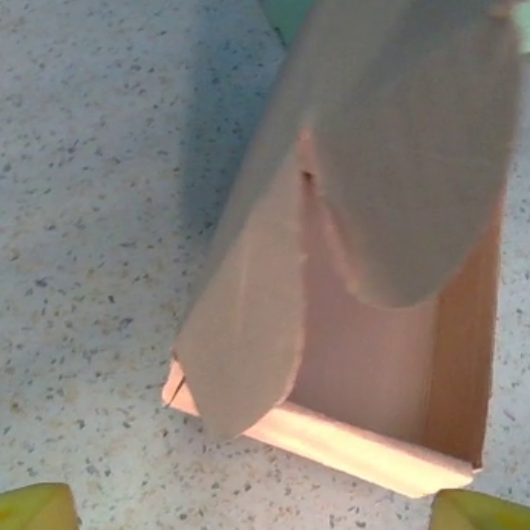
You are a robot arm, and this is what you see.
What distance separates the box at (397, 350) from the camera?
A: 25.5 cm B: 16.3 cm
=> A
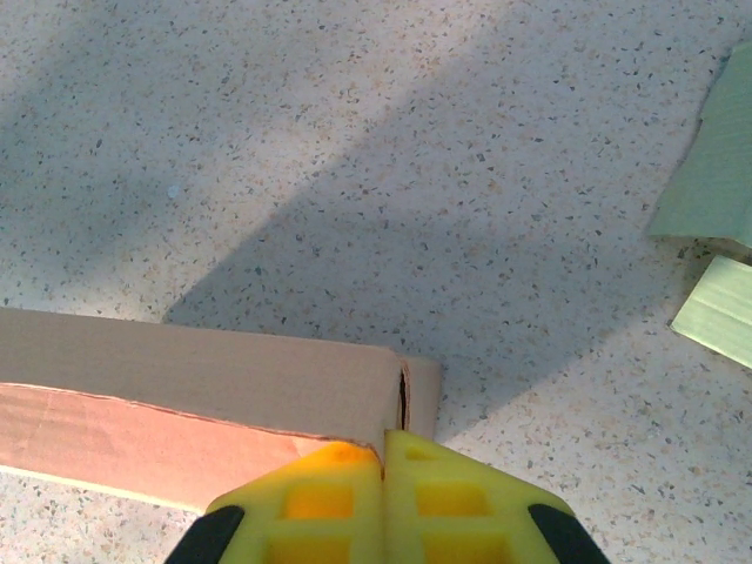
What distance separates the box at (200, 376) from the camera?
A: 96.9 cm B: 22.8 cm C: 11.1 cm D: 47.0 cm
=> C
